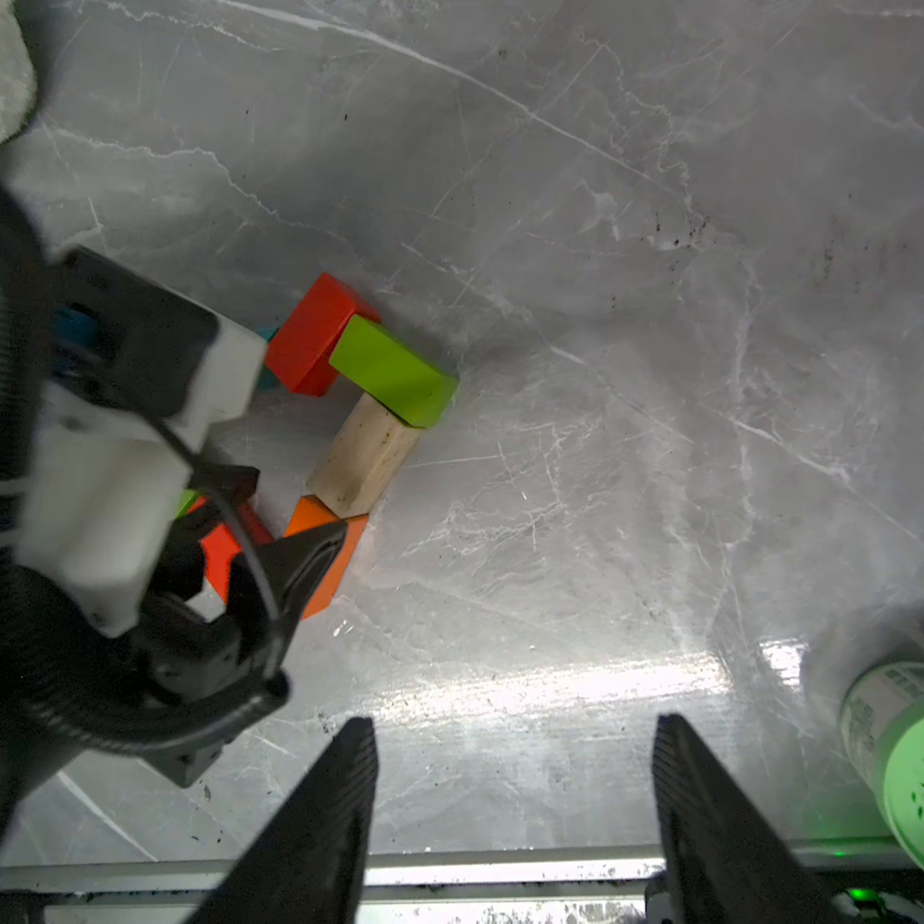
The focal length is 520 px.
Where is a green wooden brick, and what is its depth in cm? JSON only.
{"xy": [376, 360], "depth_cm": 27.5}
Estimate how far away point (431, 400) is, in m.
0.274
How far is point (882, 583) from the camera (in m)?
0.246
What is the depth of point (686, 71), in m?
0.269
